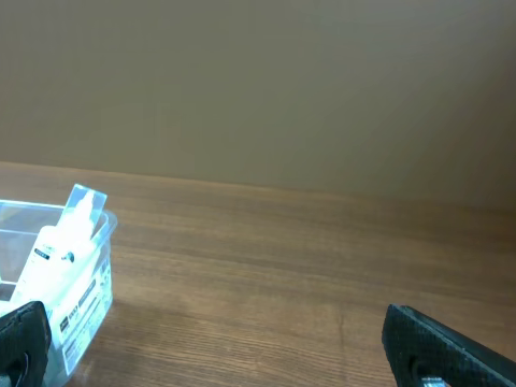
From the end effector fingertips to the container at [15, 219] it is 31.2 cm.
